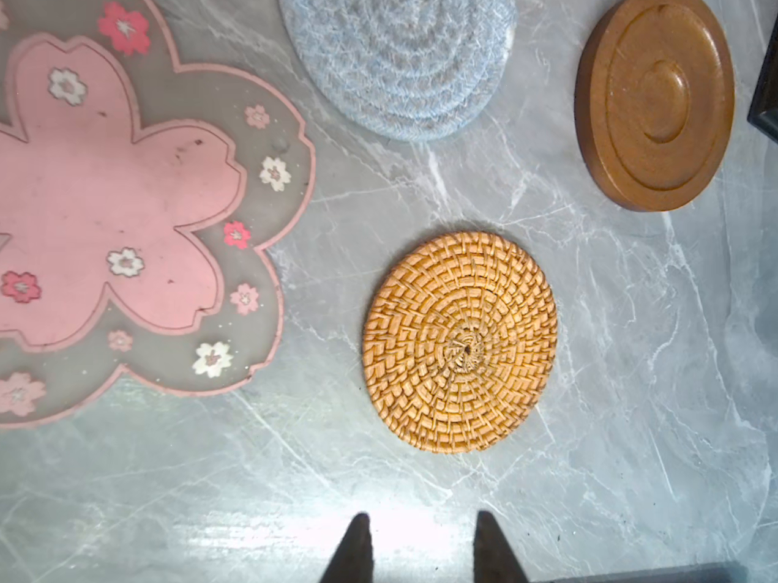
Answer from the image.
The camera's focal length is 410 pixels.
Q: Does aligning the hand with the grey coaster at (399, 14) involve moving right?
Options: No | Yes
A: No
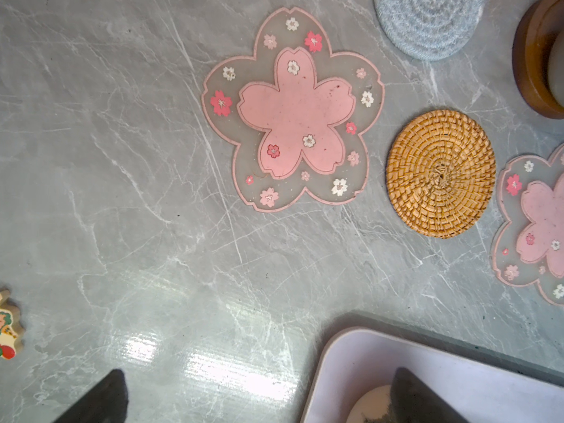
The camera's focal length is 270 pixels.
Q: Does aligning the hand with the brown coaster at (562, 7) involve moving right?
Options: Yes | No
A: Yes
